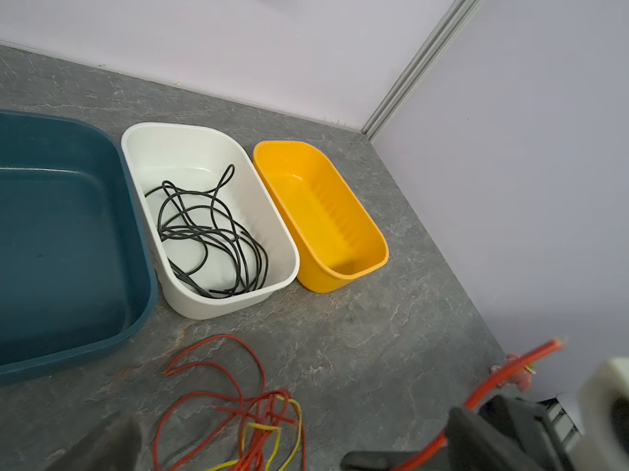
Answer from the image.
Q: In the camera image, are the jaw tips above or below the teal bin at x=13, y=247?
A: below
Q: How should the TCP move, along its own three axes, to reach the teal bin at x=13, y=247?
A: left by 25.9 centimetres, then down by 4.4 centimetres, then forward by 21.3 centimetres
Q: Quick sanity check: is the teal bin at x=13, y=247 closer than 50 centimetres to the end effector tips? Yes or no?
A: yes
